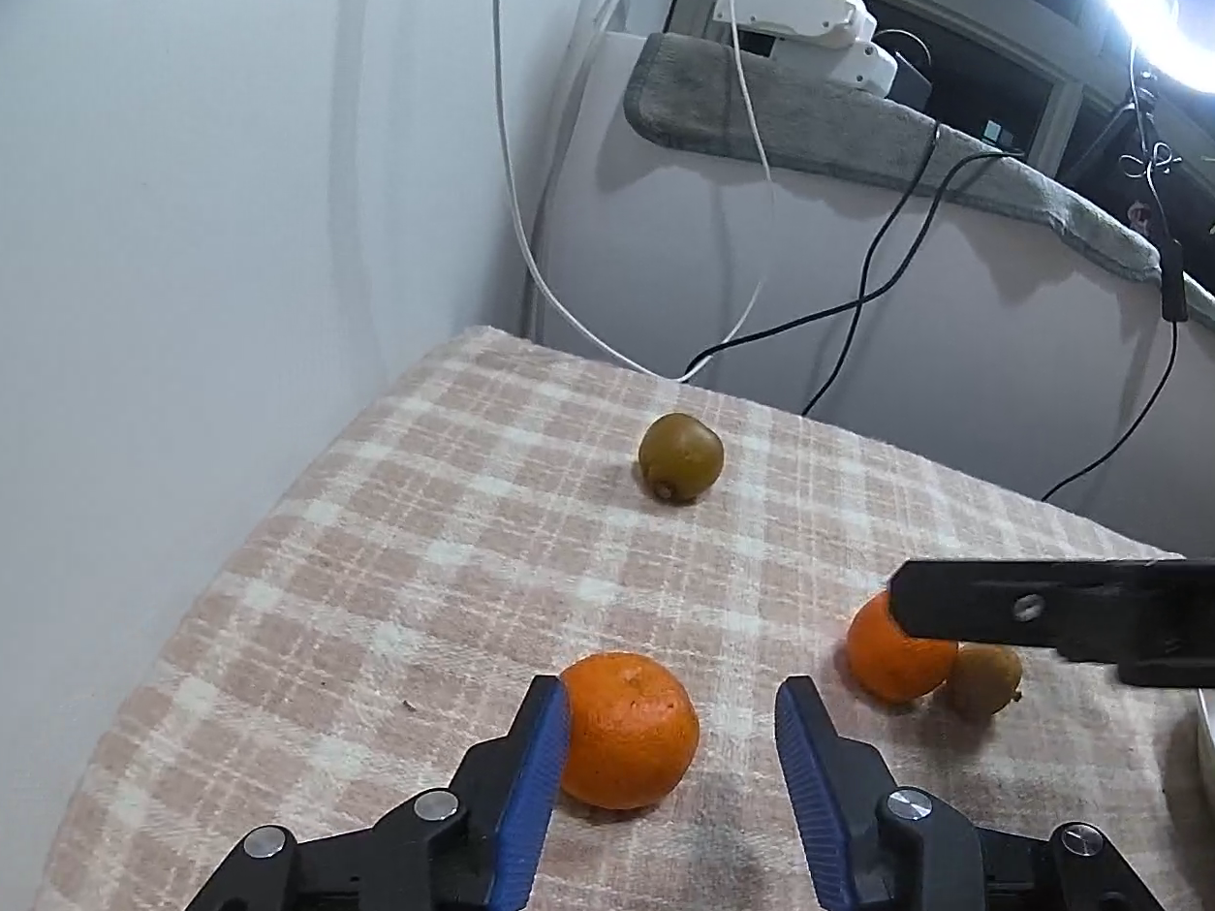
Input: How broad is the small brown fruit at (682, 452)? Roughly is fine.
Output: 0.03 meters
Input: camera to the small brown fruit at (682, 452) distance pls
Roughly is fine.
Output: 0.22 meters
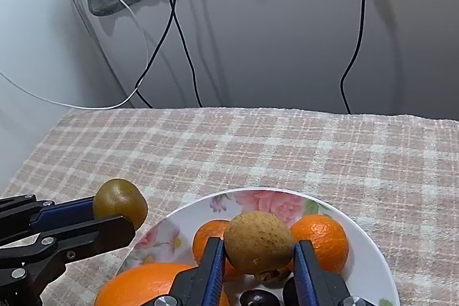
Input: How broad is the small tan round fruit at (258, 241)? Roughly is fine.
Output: 0.03 meters
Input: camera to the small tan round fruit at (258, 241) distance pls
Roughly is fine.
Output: 0.11 meters
